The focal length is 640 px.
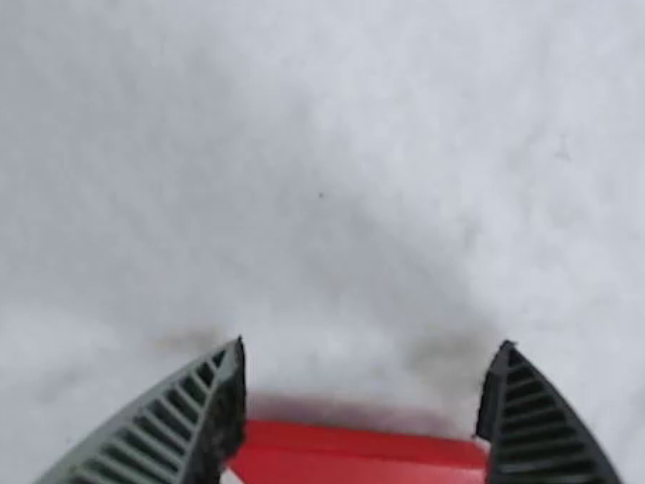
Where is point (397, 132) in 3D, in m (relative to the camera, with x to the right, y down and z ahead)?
(0.013, -0.019, 0.113)

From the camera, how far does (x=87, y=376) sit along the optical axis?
0.398 ft

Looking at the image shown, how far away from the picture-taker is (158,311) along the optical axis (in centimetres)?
11.9

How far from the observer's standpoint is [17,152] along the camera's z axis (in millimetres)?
109

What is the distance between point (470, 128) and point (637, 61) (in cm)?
2.9

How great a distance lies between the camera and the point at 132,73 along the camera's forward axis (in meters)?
0.107

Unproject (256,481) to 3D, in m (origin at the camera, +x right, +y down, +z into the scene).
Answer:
(-0.012, 0.045, 0.119)

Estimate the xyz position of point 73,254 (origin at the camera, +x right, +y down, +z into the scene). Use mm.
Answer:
(-46, 2, 115)

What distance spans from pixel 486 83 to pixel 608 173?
27 mm

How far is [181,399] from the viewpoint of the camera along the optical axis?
0.095m

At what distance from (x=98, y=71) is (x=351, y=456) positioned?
8.2 centimetres

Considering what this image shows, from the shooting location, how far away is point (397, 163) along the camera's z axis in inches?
4.50

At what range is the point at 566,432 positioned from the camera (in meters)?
0.096

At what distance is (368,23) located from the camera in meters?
0.108

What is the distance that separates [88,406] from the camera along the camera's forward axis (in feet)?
0.403

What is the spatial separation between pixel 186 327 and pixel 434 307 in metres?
0.047

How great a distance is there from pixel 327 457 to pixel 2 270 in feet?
0.227
